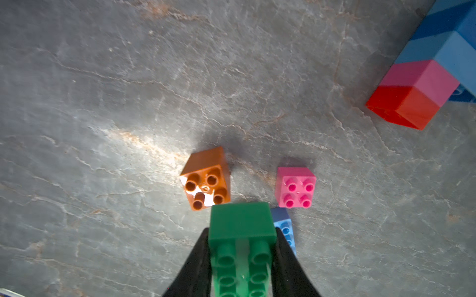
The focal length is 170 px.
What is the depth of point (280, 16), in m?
0.128
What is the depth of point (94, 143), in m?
0.148
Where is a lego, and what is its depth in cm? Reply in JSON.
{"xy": [242, 235], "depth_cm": 7.8}
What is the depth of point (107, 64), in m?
0.130
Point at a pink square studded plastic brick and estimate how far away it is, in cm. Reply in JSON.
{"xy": [295, 178], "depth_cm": 15.2}
